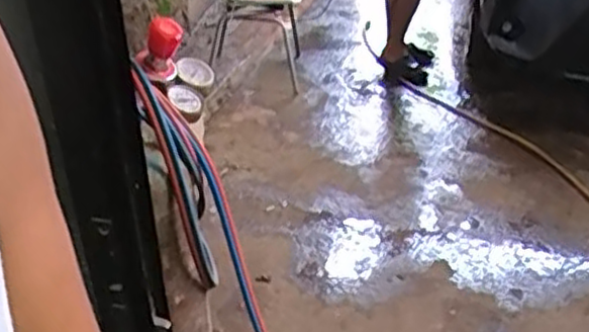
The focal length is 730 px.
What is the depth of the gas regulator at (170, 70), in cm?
125.0
